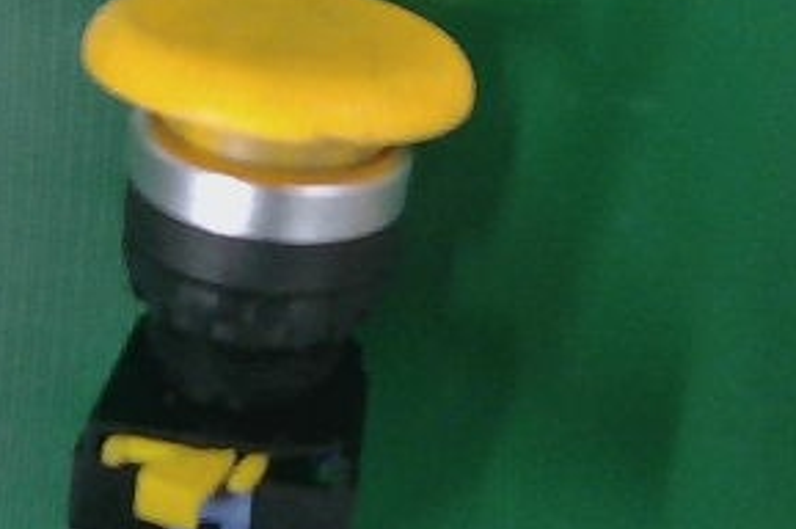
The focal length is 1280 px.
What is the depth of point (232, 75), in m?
0.126
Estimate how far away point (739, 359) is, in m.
0.154
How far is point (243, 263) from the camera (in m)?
0.128
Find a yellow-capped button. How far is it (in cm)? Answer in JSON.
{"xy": [268, 70], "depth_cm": 12.7}
